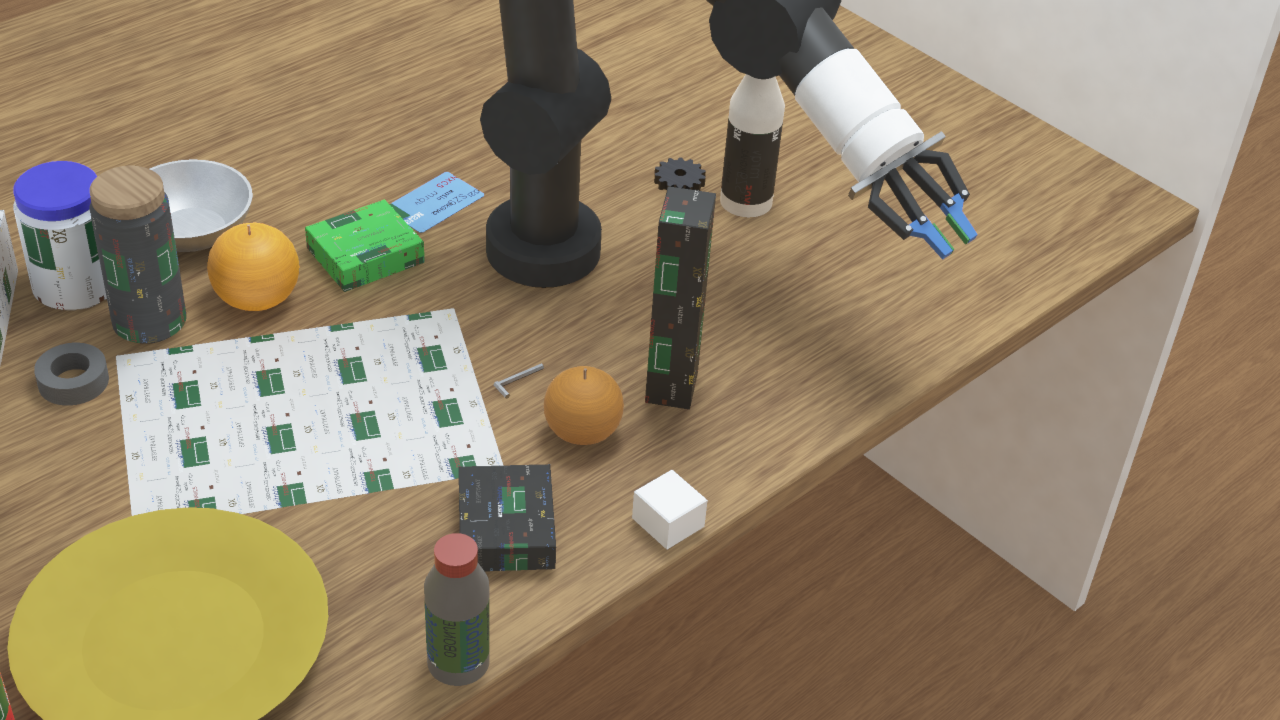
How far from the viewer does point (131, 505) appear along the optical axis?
1408 mm

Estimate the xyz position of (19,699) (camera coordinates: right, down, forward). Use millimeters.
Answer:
(-443, 242, 1265)

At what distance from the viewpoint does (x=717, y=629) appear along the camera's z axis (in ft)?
7.005

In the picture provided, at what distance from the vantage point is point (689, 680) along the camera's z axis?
2076mm

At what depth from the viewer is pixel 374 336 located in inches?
61.88

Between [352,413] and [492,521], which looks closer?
[492,521]

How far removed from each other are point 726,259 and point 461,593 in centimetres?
55.5

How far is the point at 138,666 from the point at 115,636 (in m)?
0.035

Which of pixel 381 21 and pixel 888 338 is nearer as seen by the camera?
pixel 888 338

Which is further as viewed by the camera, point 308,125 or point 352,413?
point 308,125

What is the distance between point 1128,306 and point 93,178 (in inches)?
42.09

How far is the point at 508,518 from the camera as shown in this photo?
4.535 ft

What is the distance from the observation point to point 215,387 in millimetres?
1513

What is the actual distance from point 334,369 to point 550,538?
0.289 metres

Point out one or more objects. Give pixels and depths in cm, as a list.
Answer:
- box [364,245]: 162.4 cm
- hex key [515,378]: 153.6 cm

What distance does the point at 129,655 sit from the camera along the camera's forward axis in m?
1.294

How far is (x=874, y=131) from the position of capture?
4.683ft

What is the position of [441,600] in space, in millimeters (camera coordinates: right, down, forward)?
(-138, 168, 1237)
